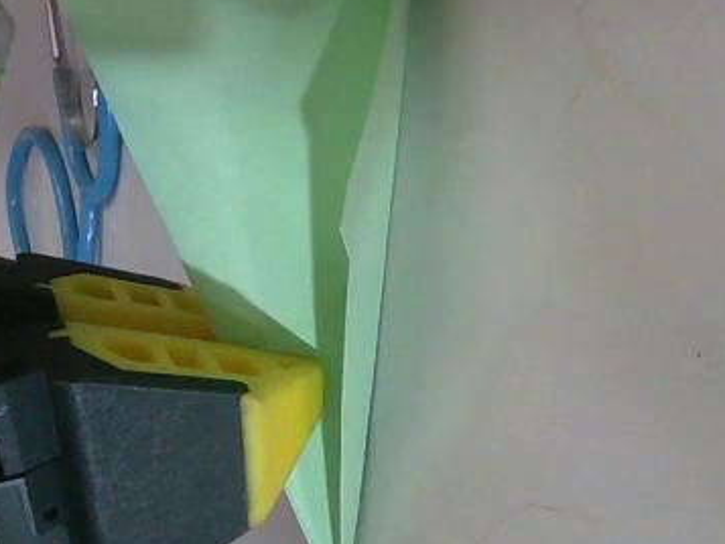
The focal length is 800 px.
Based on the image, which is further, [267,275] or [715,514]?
[267,275]

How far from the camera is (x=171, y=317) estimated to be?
0.194 m

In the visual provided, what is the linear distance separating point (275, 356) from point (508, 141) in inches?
2.85

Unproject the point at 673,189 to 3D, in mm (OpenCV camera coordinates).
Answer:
(52, -14, 130)

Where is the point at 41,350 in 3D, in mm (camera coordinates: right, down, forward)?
(-61, 15, 158)

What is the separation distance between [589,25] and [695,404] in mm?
69

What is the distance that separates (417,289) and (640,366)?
0.066 meters

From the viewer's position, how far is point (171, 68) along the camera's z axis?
167 mm

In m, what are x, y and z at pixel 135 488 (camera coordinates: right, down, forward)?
(-0.044, 0.042, 0.157)

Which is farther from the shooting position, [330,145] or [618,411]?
[330,145]

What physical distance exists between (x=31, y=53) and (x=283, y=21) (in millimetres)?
351

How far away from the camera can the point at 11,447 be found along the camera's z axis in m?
0.149

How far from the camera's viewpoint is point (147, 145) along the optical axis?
0.170 meters

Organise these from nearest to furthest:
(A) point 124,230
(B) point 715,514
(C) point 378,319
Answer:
(B) point 715,514
(C) point 378,319
(A) point 124,230

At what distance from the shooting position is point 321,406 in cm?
19.7

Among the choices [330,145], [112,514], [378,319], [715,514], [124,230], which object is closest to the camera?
[715,514]

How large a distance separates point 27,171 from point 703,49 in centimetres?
44.9

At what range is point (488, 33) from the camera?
16.4cm

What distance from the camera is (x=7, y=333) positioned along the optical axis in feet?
0.542

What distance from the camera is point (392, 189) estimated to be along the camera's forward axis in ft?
0.638

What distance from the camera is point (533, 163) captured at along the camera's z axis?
0.156 meters

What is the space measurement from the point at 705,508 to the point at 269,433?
0.293ft

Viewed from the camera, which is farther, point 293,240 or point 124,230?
point 124,230
